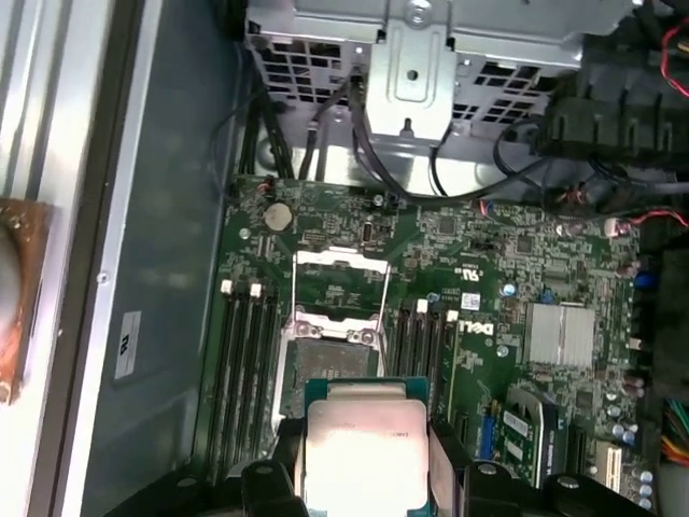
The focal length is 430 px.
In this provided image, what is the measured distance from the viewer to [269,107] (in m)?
0.33

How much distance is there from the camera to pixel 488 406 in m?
0.30

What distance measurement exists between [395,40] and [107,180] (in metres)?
0.17

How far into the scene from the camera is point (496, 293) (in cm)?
30.8

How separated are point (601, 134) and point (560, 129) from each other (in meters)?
0.02

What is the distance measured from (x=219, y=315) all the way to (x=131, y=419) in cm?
10.5

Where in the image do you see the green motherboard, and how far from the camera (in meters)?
(506, 268), 0.310 meters

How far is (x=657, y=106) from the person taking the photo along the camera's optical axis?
244mm

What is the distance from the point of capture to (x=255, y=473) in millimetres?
103

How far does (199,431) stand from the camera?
300 mm

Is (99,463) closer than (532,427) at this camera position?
Yes

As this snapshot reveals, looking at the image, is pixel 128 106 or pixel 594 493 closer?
pixel 594 493

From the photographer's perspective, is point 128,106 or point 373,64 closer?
point 128,106

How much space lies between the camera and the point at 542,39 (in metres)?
0.24

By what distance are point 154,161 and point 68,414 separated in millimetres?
117

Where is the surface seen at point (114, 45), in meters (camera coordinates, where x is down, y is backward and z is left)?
(-0.086, -0.167, 0.090)

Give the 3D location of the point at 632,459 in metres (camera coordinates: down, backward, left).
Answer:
(0.138, -0.296, -0.203)

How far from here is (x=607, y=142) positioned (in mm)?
241

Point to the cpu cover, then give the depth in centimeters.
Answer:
[338,282], 31.0 centimeters
